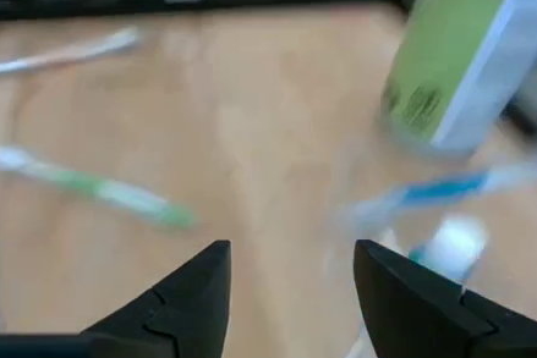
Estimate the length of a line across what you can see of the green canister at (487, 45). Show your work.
Physical size ≈ 10.5 cm
Edge pixels: (416, 0), (527, 71)
Size in the image = √((527 − 416)² + (71 − 0)²) = 132 px
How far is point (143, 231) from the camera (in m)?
0.299
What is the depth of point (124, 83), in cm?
42.1
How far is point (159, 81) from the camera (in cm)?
42.7
